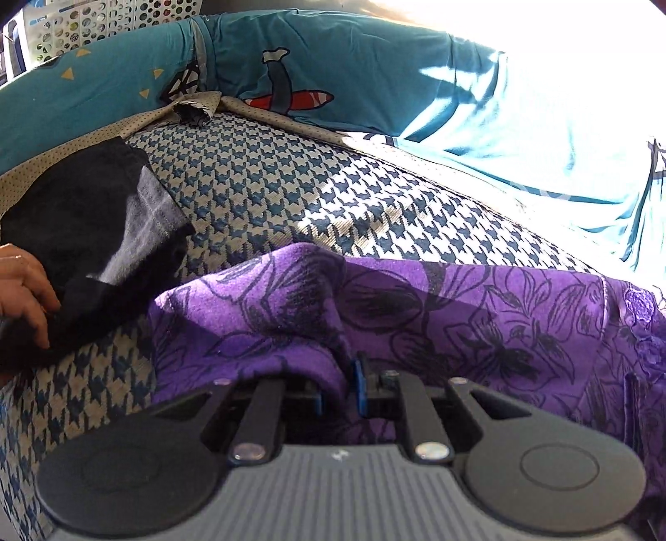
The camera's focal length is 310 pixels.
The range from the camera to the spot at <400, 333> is 178 millimetres.
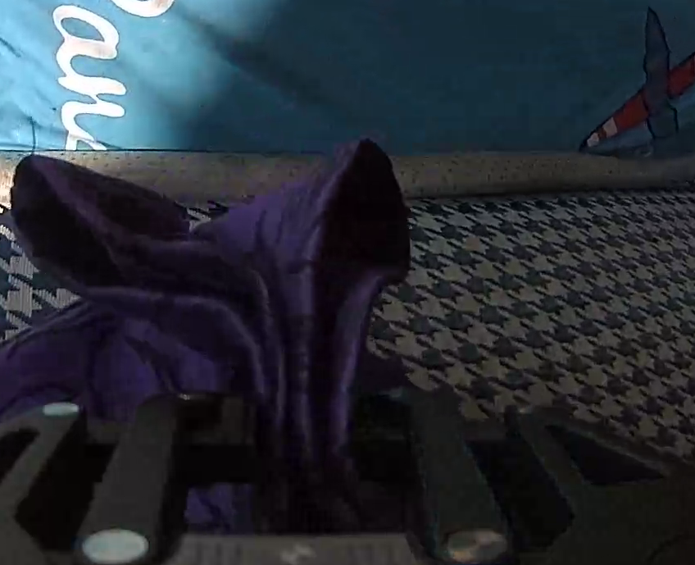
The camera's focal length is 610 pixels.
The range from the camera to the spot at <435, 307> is 366 millimetres.
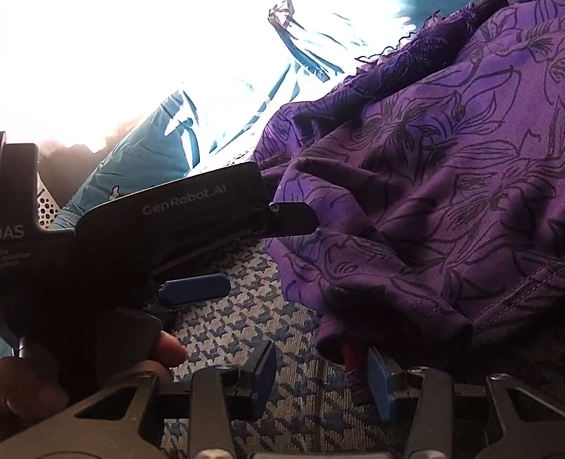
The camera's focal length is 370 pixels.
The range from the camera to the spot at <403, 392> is 83 millimetres.
